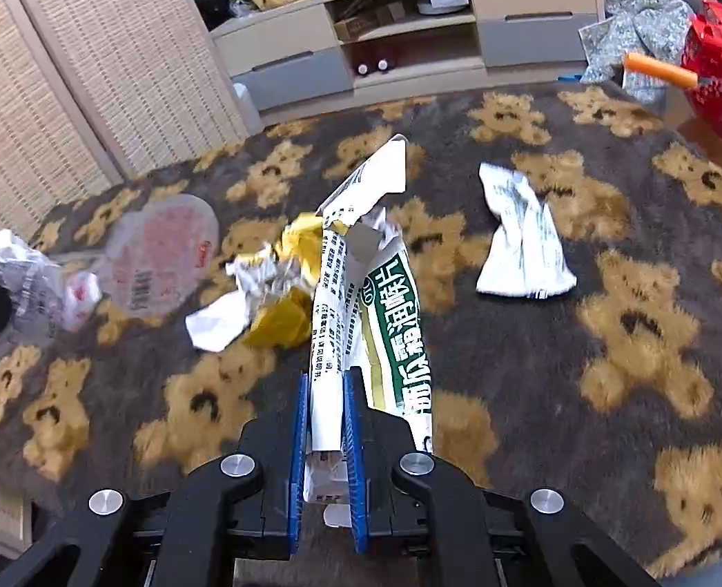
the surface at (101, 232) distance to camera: 53.4cm
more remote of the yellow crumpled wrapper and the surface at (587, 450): the yellow crumpled wrapper
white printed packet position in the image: (522, 241)
